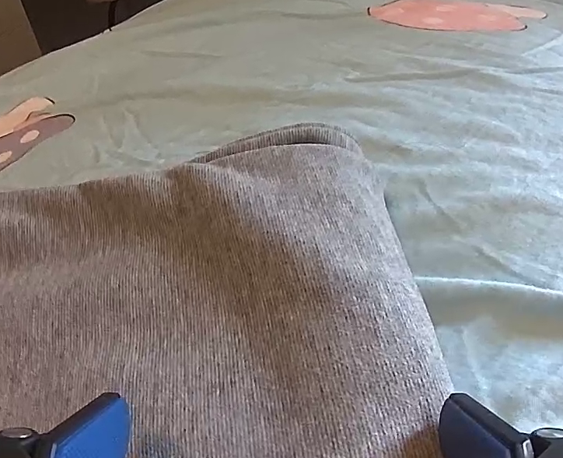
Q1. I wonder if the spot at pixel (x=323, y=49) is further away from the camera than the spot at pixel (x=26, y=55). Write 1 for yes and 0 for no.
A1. 0

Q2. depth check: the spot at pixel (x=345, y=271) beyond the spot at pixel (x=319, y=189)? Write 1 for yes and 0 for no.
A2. 0

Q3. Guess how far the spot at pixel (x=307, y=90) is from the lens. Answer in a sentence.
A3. Relative to the camera, the spot at pixel (x=307, y=90) sits at a depth of 37.9 cm.

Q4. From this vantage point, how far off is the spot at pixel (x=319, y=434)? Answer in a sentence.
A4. From the viewpoint of this photo, the spot at pixel (x=319, y=434) is 14.7 cm away.

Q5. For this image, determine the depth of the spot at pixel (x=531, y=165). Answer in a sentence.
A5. The range from the camera to the spot at pixel (x=531, y=165) is 26.4 cm.

